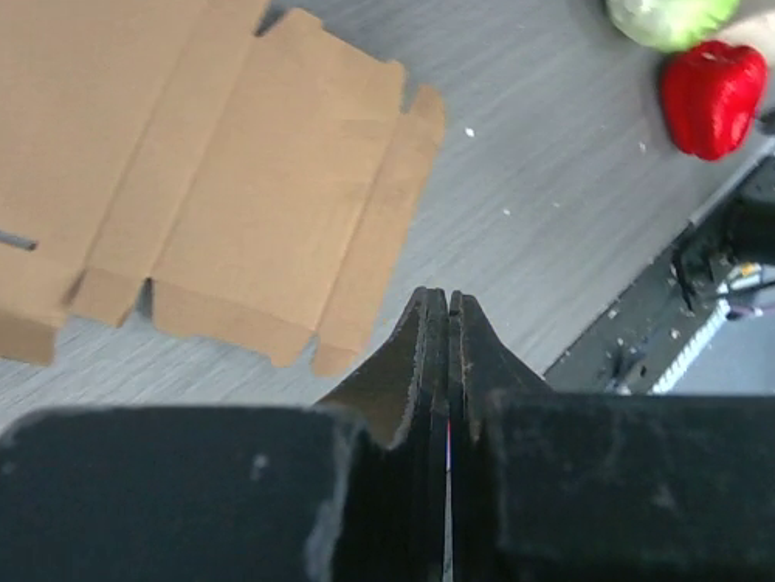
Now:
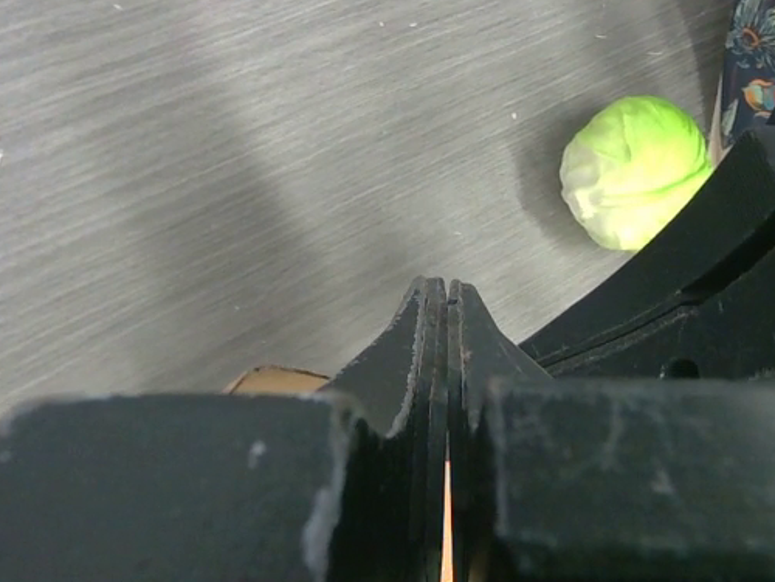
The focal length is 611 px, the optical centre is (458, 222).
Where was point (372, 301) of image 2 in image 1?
[452, 93]
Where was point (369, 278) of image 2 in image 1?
[449, 68]
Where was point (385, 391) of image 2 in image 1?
on the gripper
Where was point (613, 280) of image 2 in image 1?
moved
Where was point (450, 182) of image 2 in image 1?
out of view
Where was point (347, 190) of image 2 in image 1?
out of view
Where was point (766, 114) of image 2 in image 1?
out of view
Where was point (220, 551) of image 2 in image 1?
on the gripper
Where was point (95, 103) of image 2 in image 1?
out of view
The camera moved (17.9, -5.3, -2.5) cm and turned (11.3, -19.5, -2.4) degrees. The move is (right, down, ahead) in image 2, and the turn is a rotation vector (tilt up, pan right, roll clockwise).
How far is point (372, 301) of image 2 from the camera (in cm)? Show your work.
Same point in image 1: (452, 93)
Lens distortion: small
Corrected for the turn = (452, 93) rotated by (-11.3, 19.5, 2.4) degrees = (669, 217)
Shift in x = 669 - 372 = 297 px
Pixels from centre = 669 - 458 = 211 px
Depth = (focal length * move right - pixels from centre * move ahead) / shift = (611 * 17.9 - 211 * (-2.5)) / 297 = (10936.9 - (-527.5)) / 297 = 11464.4 / 297 = 38.6 cm
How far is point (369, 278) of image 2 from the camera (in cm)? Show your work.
Same point in image 1: (449, 68)
Lens distortion: small
Corrected for the turn = (449, 68) rotated by (-11.3, 19.5, 2.4) degrees = (666, 192)
Shift in x = 666 - 369 = 297 px
Pixels from centre = 666 - 458 = 208 px
Depth = (focal length * move right - pixels from centre * move ahead) / shift = (611 * 17.9 - 208 * (-2.5)) / 297 = (10936.9 - (-520)) / 297 = 11456.9 / 297 = 38.6 cm
